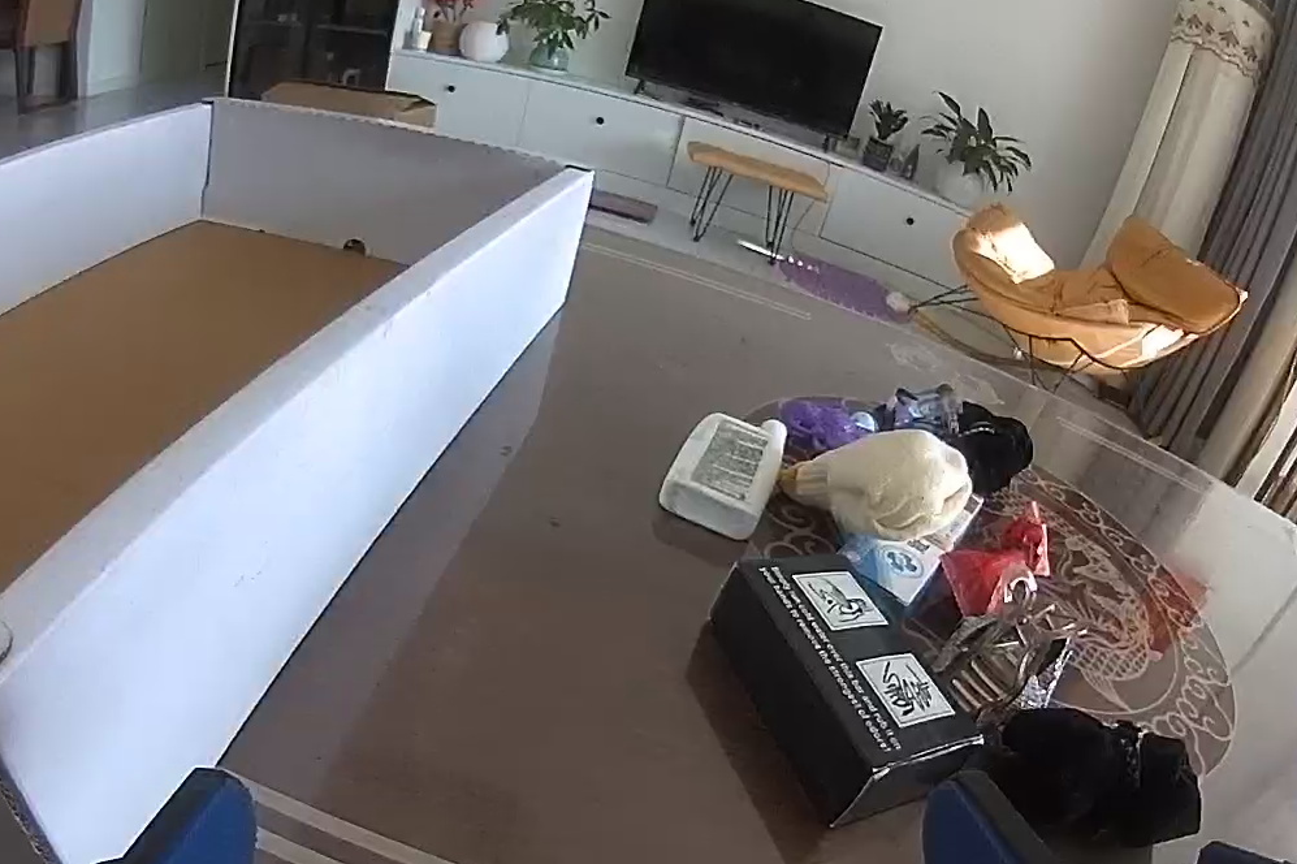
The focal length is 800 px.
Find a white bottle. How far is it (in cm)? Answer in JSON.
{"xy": [727, 472], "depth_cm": 38.7}
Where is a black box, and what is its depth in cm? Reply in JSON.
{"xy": [844, 687], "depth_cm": 26.2}
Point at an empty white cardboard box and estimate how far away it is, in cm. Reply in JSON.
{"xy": [187, 505], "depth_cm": 16.4}
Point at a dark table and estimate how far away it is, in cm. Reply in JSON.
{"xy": [474, 687], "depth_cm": 27.1}
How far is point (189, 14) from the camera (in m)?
3.440
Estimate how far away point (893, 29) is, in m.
2.373
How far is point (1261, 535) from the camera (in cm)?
60.6
